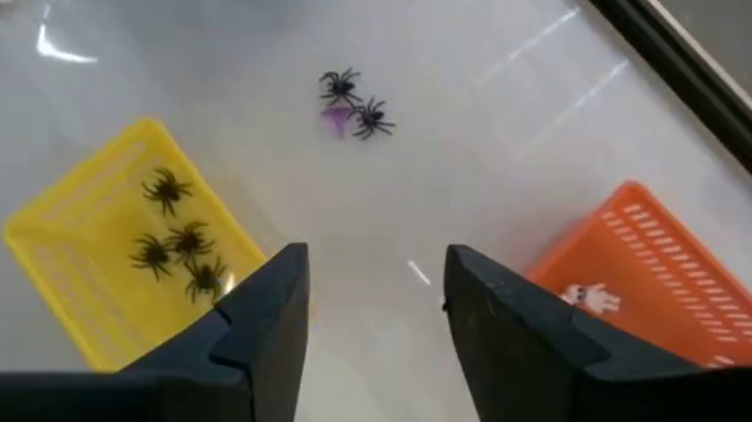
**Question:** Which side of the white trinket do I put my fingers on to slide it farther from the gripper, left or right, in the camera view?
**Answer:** left

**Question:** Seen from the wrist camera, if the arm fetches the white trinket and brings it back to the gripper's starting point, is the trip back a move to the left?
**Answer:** yes

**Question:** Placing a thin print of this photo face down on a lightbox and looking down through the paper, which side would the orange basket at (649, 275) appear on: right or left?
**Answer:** left

